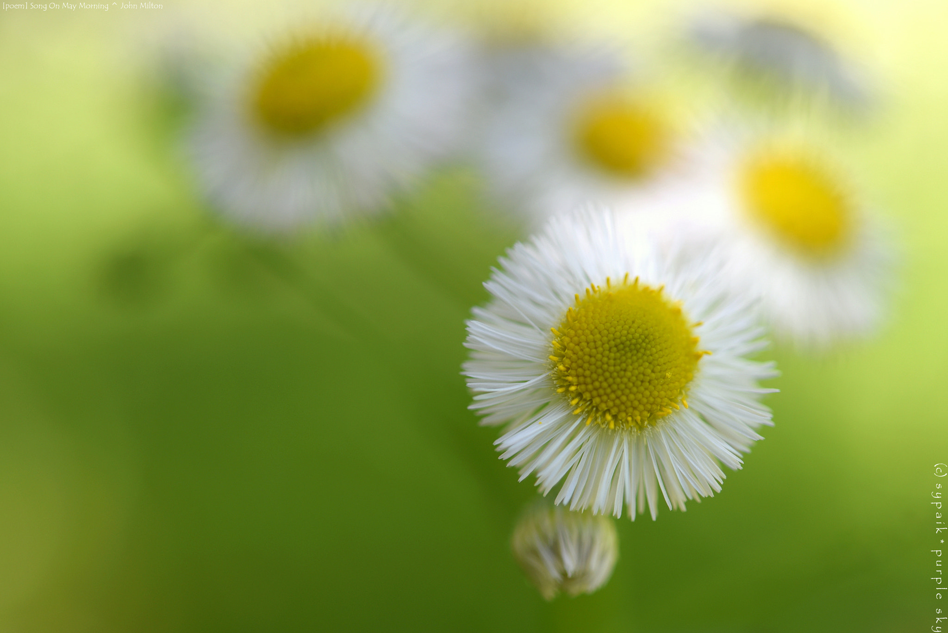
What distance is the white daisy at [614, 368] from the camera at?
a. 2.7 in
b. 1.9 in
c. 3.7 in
b. 1.9 in
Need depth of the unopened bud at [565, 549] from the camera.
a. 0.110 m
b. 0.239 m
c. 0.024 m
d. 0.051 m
d. 0.051 m
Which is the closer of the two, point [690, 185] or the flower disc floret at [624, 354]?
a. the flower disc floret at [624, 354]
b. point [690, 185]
a. the flower disc floret at [624, 354]
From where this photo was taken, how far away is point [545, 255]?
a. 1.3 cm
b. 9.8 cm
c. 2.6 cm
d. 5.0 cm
d. 5.0 cm
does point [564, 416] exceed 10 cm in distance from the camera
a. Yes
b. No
b. No
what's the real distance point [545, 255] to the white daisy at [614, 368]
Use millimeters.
7 mm
